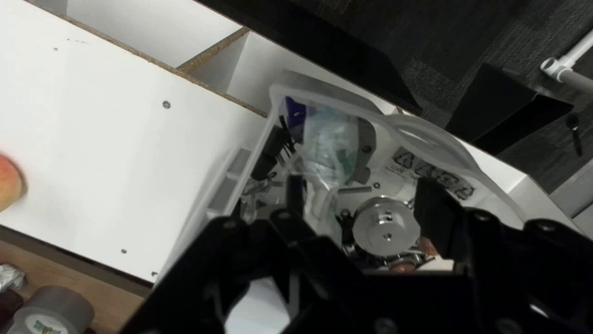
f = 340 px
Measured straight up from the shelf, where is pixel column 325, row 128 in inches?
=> 5.6 inches
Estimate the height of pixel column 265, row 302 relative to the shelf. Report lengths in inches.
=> 6.7 inches
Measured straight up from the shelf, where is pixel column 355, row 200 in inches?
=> 4.6 inches
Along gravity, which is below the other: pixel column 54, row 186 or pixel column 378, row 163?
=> Pixel column 54, row 186
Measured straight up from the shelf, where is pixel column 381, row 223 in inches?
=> 5.0 inches
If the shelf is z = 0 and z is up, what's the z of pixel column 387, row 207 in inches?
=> 4.8 inches
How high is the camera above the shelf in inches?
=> 12.0 inches
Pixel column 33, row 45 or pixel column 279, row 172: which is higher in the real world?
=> Pixel column 279, row 172
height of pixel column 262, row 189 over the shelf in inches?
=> 4.7 inches
